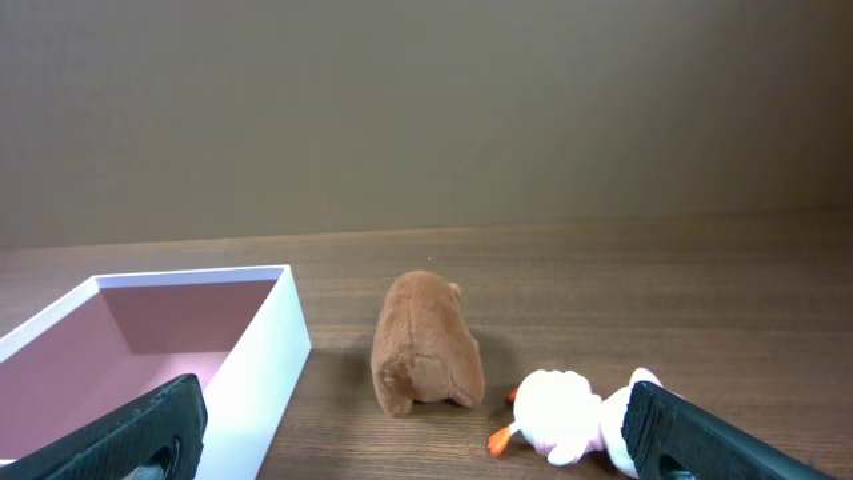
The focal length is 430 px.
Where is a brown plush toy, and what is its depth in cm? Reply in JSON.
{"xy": [424, 359], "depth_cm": 30.0}
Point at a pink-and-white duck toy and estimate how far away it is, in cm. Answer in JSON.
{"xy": [567, 422], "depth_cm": 26.4}
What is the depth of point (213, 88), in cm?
57.7
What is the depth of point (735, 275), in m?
0.45
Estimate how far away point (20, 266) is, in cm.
65.6
